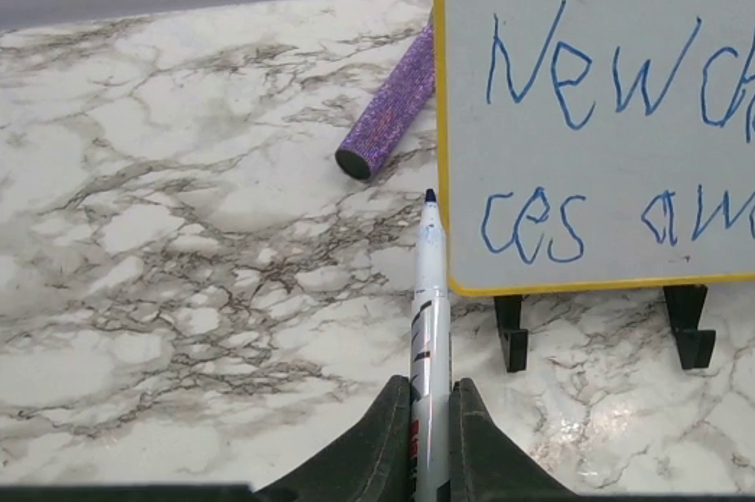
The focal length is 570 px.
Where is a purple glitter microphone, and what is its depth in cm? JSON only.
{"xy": [404, 93], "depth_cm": 49.3}
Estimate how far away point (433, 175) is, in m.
0.499
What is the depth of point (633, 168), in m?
0.344
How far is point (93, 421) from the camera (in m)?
0.356
